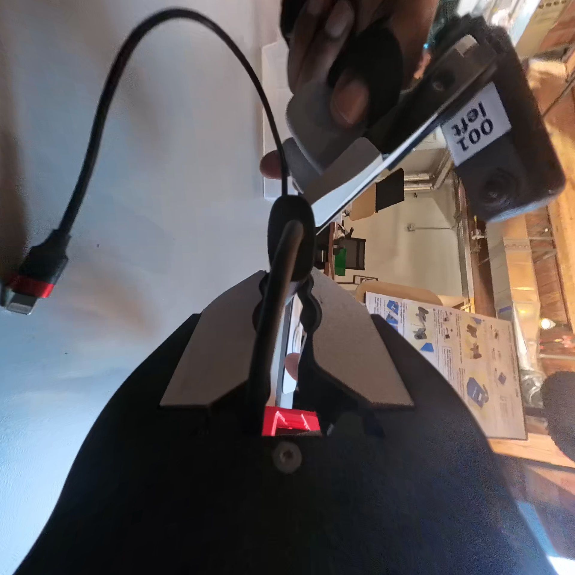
In the actual world, the surface at (345,405) is how far from the surface at (439,545)?
Around 29 mm.
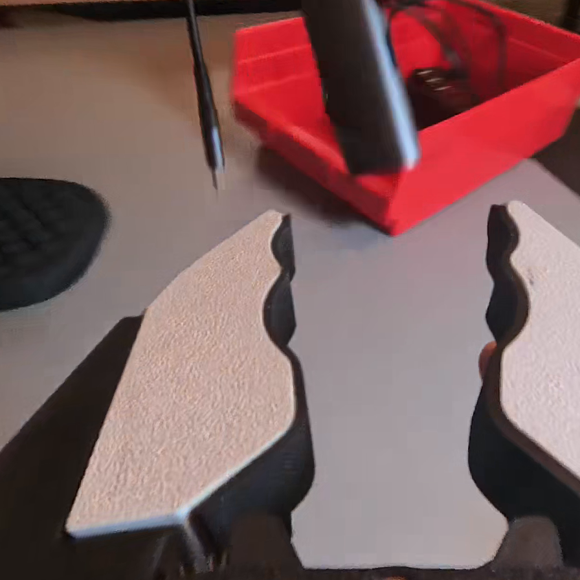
In the actual world, the red bin seen at (481,158) is how far from the surface at (30,428)?
Around 406 mm.
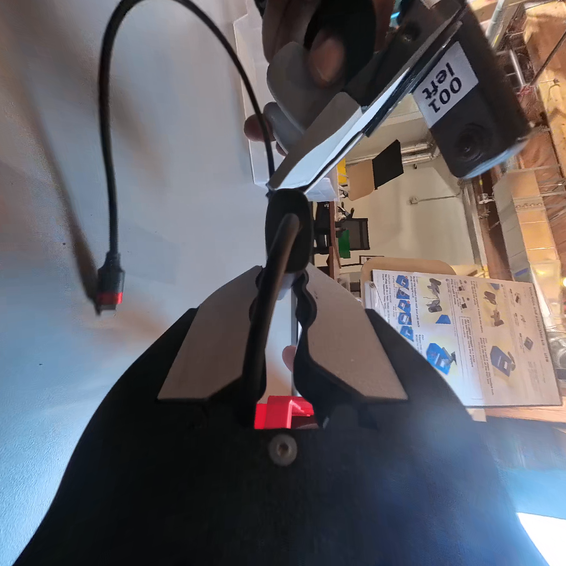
In the actual world, the printed sheet seen at (459,337) is how far from the surface at (515,217)?
Around 3291 mm.
